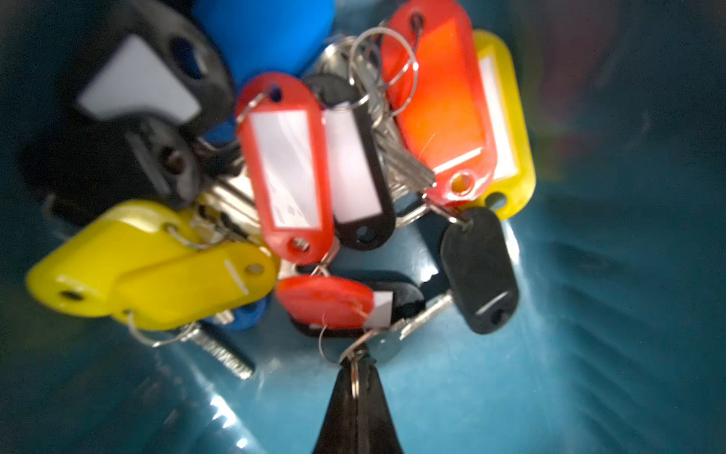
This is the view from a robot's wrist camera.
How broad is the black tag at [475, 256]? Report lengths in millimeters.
Best guess: 19 mm.

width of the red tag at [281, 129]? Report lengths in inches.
0.8 in or so.

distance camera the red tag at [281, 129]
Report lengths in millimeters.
58 mm from the camera.

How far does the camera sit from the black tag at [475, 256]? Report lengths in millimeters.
Looks like 76 mm.

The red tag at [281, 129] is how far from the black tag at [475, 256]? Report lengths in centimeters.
Best guess: 6.2 cm.

